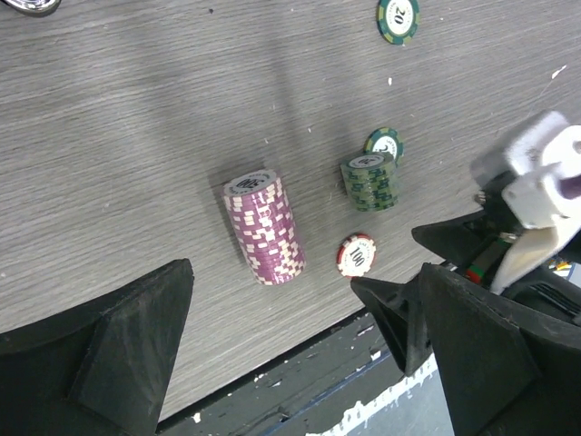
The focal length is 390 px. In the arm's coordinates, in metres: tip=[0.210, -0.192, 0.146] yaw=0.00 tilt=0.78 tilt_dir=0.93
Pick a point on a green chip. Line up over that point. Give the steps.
Green chip: pixel (384, 141)
Where the gripper would land: (203, 199)
Offset right in the image ≈ 0.148 m
Offset up in the image ≈ 0.033 m
Image right, in the arm's axes = (cos(yaw), sin(yaw)) = (cos(0.00), sin(0.00)) = (1.000, 0.000)
Image up, in the arm's axes = (-sin(yaw), cos(yaw)) = (0.000, 1.000)
Move = offset right × image right + offset up × image up = 0.148 × (1.000, 0.000) + 0.033 × (0.000, 1.000) = (0.148, 0.033) m
Target = tip + move = (0.210, -0.192) + (0.148, 0.033) = (0.358, -0.159) m
Length of the move = √(0.148² + 0.033²) = 0.152 m
Lined up to begin with (within 0.02 m)? 0.152 ≥ 0.02, so no
